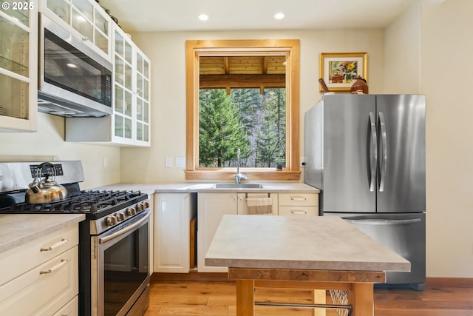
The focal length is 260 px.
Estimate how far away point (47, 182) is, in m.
1.645
